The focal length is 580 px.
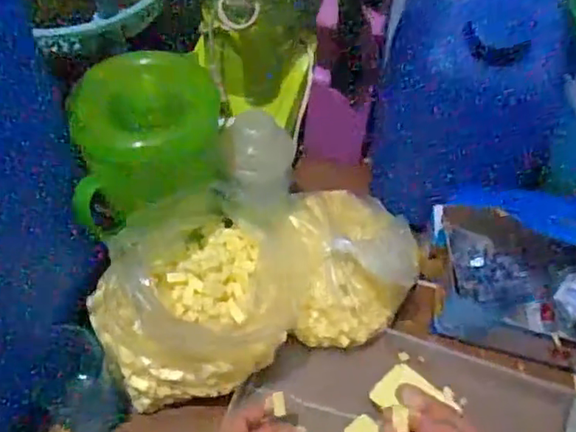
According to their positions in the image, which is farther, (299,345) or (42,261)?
(299,345)

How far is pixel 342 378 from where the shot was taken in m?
0.55

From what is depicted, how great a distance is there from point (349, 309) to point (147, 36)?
344mm

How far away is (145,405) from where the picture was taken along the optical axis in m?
0.49

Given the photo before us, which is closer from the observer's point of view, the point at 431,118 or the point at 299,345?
the point at 299,345

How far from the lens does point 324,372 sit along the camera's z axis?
0.55 m

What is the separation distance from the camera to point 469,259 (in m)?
0.54

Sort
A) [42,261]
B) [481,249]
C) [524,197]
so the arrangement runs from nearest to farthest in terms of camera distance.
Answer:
[42,261] → [481,249] → [524,197]

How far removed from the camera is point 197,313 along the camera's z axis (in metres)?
0.48

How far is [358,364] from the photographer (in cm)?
55.5

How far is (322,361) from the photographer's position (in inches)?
21.69

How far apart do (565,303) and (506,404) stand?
0.10 m

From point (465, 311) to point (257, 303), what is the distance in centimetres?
19.6

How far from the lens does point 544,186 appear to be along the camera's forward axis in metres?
0.58

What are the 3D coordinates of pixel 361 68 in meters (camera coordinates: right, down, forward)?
(0.079, -0.159, 0.630)

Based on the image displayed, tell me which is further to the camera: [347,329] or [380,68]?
[380,68]

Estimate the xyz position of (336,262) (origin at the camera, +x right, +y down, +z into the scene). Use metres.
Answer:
(0.044, 0.042, 0.533)

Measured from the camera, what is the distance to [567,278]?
50.4 cm

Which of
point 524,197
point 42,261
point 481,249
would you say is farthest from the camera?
point 524,197

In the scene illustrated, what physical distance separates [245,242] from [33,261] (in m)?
0.19

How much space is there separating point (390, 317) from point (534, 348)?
4.86 inches

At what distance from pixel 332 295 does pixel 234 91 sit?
0.26m

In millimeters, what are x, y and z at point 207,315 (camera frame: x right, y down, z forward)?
(-66, 81, 478)
